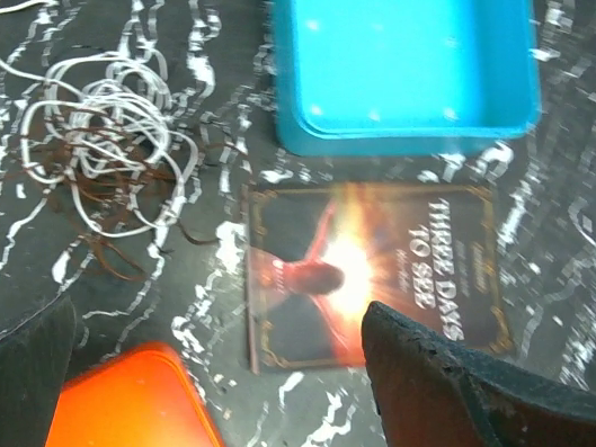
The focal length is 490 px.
### Find the distance between the spot at [444, 200] and the orange tray located at [136, 445].
It comes to 0.308 m.

### Compute the depth of the orange tray located at [136, 445] in camera coordinates.
0.340 m, roughly.

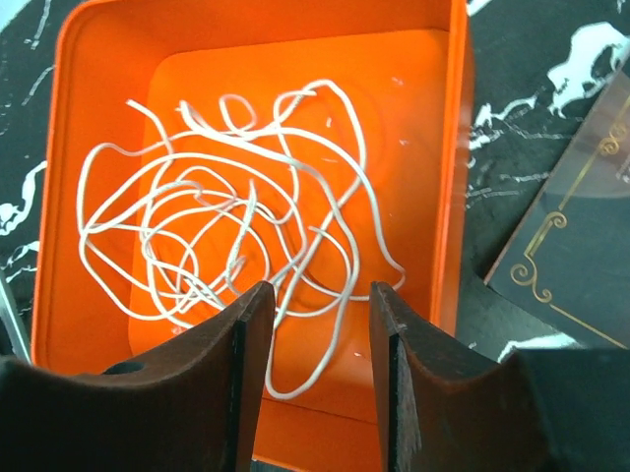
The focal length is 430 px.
### Find the distance between the orange tray located at [317, 59] and the spot at [0, 146].
It comes to 0.245 m.

### Compute the depth of the orange tray located at [317, 59] in camera coordinates.
0.214 m, roughly.

